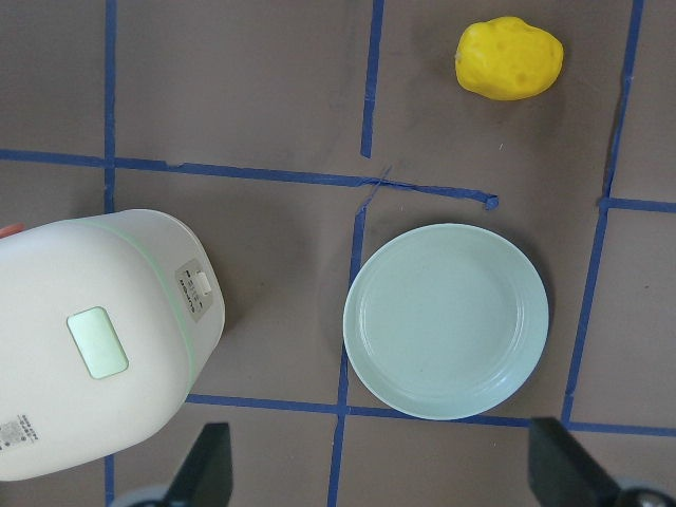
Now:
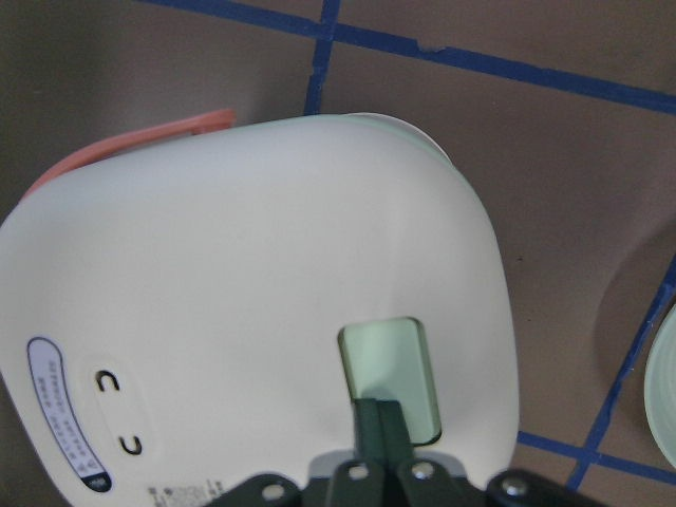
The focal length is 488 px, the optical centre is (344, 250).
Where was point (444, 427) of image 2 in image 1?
[131, 359]
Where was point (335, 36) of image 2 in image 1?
[115, 165]
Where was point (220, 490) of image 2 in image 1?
[25, 421]
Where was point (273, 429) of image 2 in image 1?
[47, 378]
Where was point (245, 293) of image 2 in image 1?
[20, 309]
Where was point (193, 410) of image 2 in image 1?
[5, 376]
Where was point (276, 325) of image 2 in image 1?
[37, 322]
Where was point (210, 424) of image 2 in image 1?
[15, 382]
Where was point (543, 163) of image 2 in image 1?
[258, 222]
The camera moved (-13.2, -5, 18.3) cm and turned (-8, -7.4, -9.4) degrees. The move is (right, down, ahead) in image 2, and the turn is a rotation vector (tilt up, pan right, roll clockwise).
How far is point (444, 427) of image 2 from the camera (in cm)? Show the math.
Match in image 1: (131, 359)
Lens distortion: small
With the camera's turn undone = (131, 359) rotated by (8, 7.4, 9.4) degrees = (197, 257)
Disparity in x = 197 - 444 = -247 px
Pixels from centre = 197 - 344 = -147 px
Depth = (focal length * move right - pixels from centre * move ahead) / disparity = (488 * (-13.2) - (-147) * 18.3) / (-247) = (-6441.6 - (-2690.1)) / (-247) = -3751.5 / (-247) = 15.2 cm
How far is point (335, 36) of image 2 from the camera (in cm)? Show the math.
Match in image 1: (115, 165)
Lens distortion: small
With the camera's turn undone = (115, 165) rotated by (8, 7.4, 9.4) degrees = (202, 67)
Disparity in x = 202 - 335 = -133 px
Pixels from centre = 202 - 344 = -142 px
Depth = (focal length * move right - pixels from centre * move ahead) / disparity = (488 * (-13.2) - (-142) * 18.3) / (-133) = (-6441.6 - (-2598.6)) / (-133) = -3843 / (-133) = 28.9 cm
